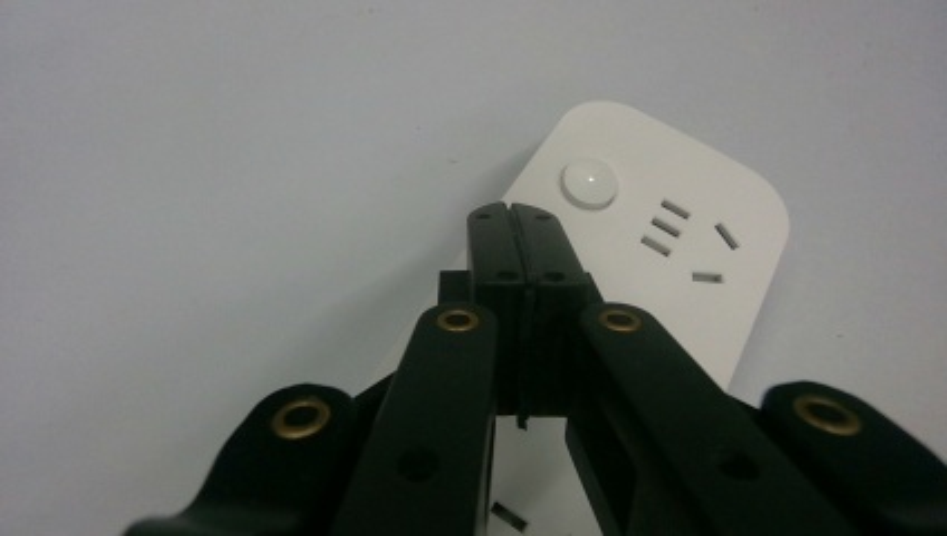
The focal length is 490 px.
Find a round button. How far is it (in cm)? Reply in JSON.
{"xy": [590, 182], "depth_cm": 12.6}
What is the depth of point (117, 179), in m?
0.157
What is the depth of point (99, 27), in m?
0.184
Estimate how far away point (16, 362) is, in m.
0.132
